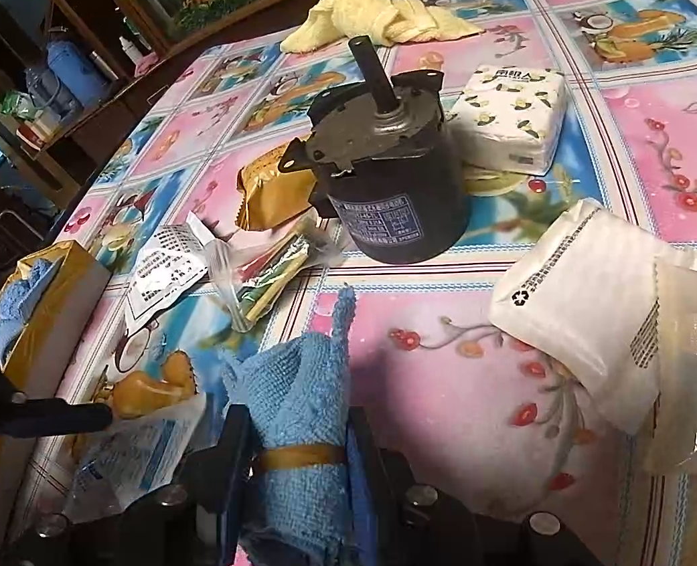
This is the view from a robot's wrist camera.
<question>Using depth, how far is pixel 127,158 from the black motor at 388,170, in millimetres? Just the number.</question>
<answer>433</answer>
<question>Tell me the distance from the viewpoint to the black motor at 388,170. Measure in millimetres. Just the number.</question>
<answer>135</answer>
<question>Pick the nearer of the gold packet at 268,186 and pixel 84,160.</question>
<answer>gold packet at 268,186</answer>
